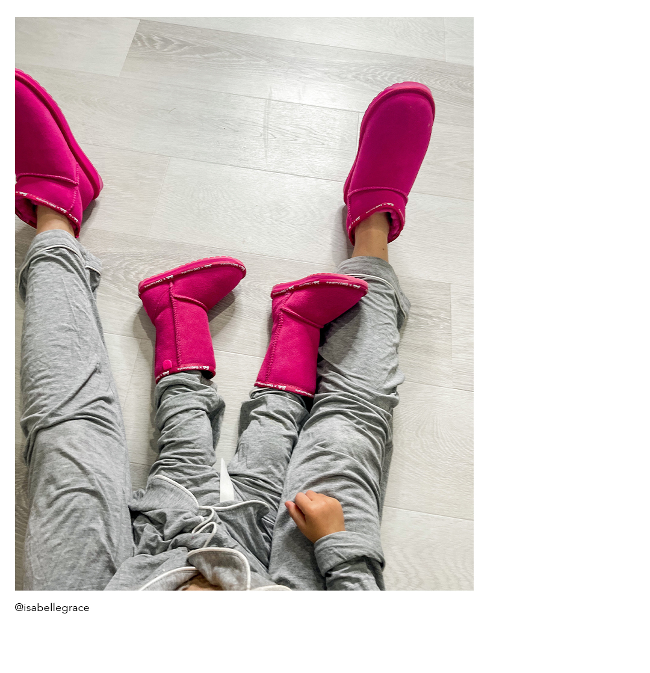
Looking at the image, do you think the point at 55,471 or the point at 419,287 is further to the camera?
the point at 419,287

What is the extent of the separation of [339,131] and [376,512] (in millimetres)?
750

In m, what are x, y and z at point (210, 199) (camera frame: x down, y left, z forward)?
(-0.26, 0.22, 0.98)

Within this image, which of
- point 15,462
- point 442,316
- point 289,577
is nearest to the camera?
point 289,577

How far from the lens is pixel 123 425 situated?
76 cm

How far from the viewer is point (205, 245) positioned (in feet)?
3.10

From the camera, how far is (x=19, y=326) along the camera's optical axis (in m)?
0.87

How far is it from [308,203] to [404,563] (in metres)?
0.66

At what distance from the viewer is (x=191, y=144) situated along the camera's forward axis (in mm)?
1021

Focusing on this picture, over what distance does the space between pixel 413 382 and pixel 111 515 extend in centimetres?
51

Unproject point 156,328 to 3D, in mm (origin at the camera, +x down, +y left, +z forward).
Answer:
(-13, 273, 829)

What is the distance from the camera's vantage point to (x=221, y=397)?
0.82m

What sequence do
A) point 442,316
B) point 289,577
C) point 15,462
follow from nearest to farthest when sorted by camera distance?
point 289,577 < point 15,462 < point 442,316

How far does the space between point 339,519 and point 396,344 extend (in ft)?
1.00

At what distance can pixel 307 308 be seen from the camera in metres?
0.82

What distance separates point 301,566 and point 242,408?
0.83ft

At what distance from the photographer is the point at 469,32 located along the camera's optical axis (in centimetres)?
117

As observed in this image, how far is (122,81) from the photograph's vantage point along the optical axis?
1068mm

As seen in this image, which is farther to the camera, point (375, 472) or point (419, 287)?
point (419, 287)

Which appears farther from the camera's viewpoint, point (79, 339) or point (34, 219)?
point (34, 219)

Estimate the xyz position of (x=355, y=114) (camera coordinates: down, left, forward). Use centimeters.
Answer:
(-46, -6, 106)

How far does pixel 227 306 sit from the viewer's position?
911 mm

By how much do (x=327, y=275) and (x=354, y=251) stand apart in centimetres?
13
